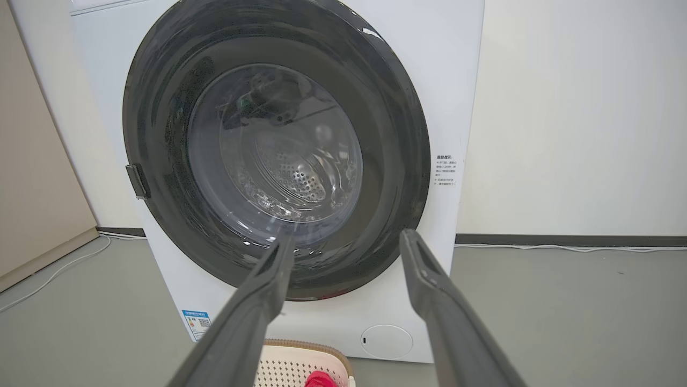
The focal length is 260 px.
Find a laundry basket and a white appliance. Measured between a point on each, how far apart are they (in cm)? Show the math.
Laundry basket: pixel (292, 359), depth: about 49.8 cm
White appliance: pixel (342, 52), depth: about 30.6 cm
Offset across the image: about 49.4 cm
Depth offset = 49.8 - 30.6 = 19.2 cm
Distance = sqrt(offset across the image^2 + depth offset^2) = sqrt(49.4^2 + 19.2^2) = 53.0 cm
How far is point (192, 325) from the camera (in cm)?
60.9
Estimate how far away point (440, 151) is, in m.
0.375
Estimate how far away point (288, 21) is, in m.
0.298
